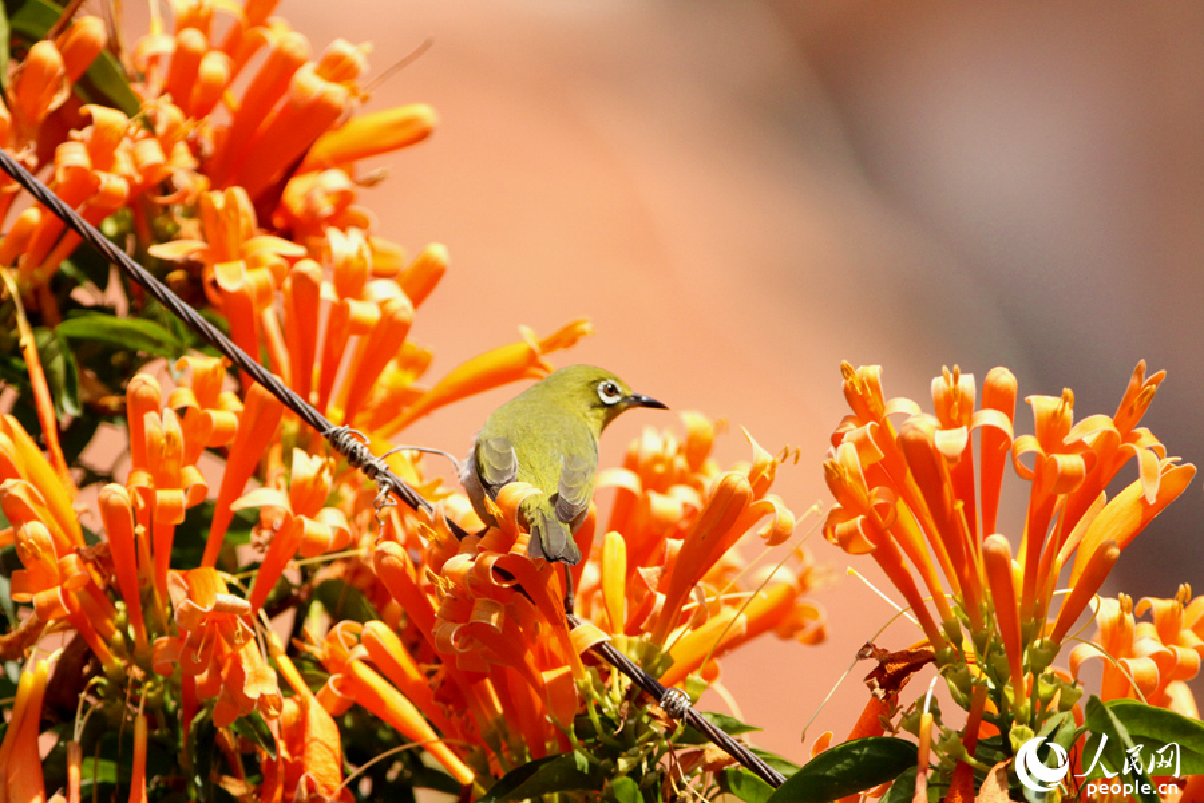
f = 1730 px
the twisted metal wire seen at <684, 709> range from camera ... 0.363 m
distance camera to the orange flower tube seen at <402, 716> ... 0.404 m
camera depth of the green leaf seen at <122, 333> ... 0.446 m
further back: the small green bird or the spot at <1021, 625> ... the small green bird
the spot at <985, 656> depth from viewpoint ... 0.359 m
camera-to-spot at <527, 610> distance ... 0.377 m
